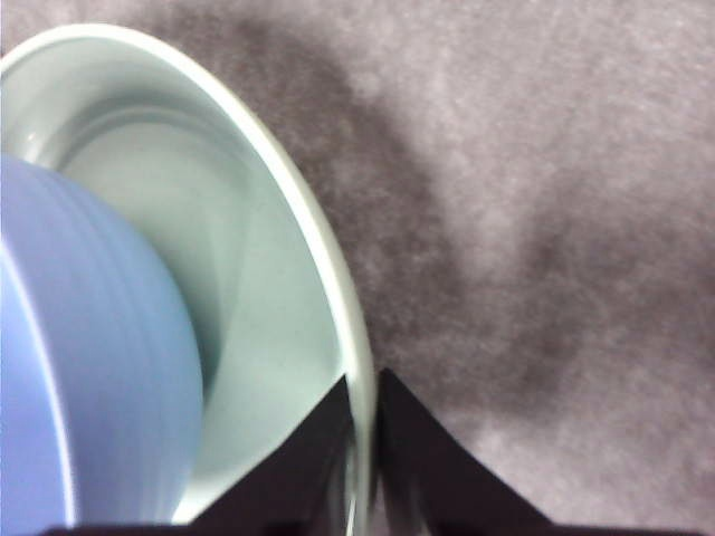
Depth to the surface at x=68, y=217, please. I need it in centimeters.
10.5
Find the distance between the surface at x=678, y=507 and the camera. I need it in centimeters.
9.9
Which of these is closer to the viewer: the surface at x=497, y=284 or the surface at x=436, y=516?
surface at x=436, y=516
